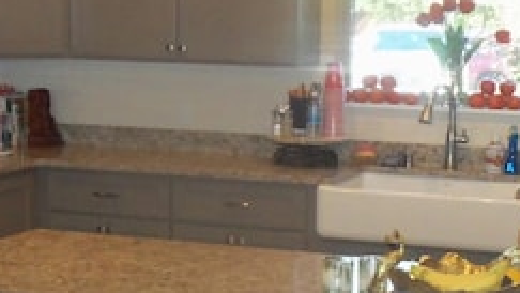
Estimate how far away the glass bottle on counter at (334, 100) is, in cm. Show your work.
Edges: (333, 62), (333, 138)
Physical size ≈ 34.8 cm
Apparent size = 138 − 62 = 76 px
Focal length ≈ 1110 px
Depth = focal length × physical size / apparent size = 1110 × 34.8 / 76 = 508.3 cm
